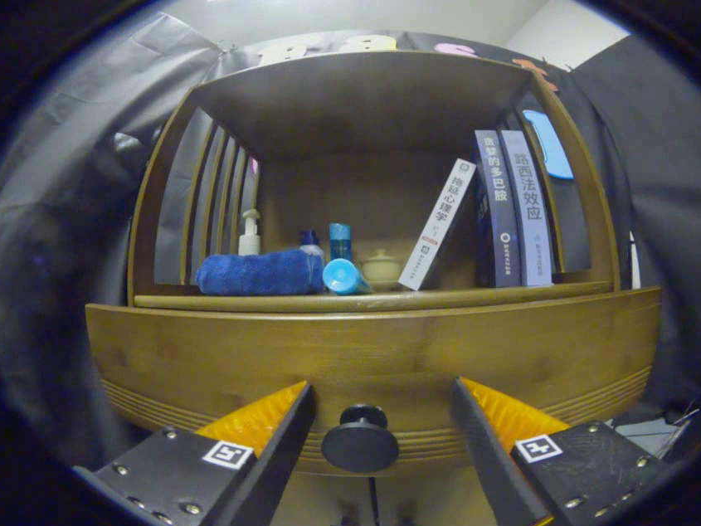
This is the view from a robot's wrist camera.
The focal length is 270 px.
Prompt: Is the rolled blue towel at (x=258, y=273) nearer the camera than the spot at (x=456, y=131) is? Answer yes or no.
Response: yes

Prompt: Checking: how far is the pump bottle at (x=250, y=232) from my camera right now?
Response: 520 millimetres

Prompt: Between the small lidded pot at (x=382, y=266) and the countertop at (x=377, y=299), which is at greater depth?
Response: the small lidded pot

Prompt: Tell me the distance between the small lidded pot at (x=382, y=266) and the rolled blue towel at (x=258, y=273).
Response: 216 millimetres

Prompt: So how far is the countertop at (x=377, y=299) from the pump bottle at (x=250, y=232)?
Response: 398 millimetres

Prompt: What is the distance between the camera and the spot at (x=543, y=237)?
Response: 272 millimetres

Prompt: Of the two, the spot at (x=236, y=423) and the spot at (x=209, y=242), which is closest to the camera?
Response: the spot at (x=236, y=423)

